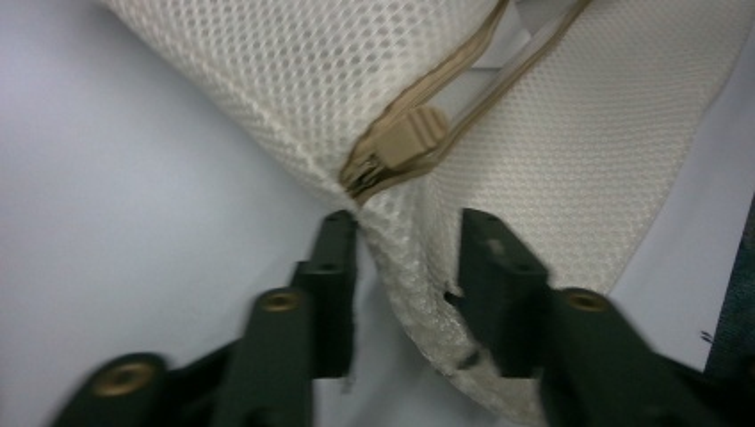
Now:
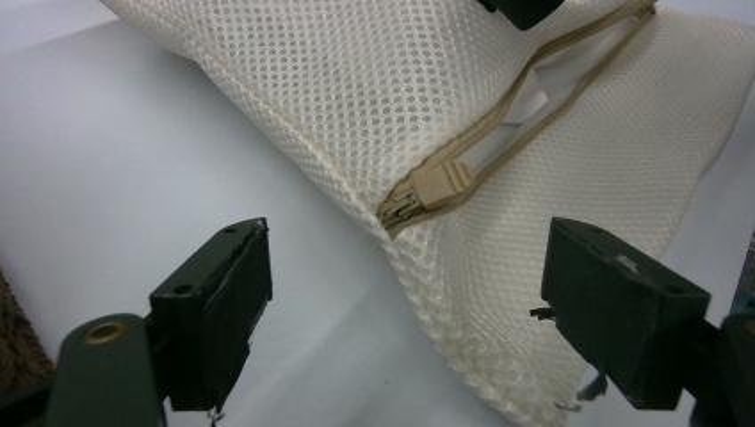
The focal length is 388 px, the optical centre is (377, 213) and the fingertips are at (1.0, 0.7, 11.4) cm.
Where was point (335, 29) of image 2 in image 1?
out of view
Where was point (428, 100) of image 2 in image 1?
[388, 32]
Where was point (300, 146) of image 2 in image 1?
[244, 107]
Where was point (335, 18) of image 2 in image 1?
out of view
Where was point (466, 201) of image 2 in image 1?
[441, 161]
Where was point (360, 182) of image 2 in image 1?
[315, 144]
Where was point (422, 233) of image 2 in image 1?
[393, 202]
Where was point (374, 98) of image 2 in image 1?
[325, 38]
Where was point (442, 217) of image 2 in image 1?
[416, 181]
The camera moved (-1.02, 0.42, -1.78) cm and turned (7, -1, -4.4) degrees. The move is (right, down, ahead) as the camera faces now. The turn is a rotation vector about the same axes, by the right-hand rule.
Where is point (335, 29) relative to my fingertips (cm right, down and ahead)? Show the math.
In image 1: out of view, so can't triangulate
Estimated depth ~ 15.0 cm
Right of the camera = (x - centre x) * depth / focal length = (335 - 377) * 15.0 / 388 = -1.6 cm
Down from the camera = (y - centre y) * depth / focal length = (29 - 213) * 15.0 / 388 = -7.1 cm
From the fingertips = (right, down, depth) - fingertips = (-1.6, -7.1, 15.0) - (1.0, 0.7, 11.4) = (-2.6, -7.8, 3.6) cm
Between the fingers? no
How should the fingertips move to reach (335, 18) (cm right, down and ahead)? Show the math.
In image 1: out of view, so can't triangulate
Estimated depth ~ 15.1 cm
Right of the camera = (x - centre x) * depth / focal length = (335 - 377) * 15.1 / 388 = -1.6 cm
Down from the camera = (y - centre y) * depth / focal length = (18 - 213) * 15.1 / 388 = -7.6 cm
From the fingertips = (right, down, depth) - fingertips = (-1.6, -7.6, 15.1) - (1.0, 0.7, 11.4) = (-2.6, -8.3, 3.7) cm
Between the fingers? no
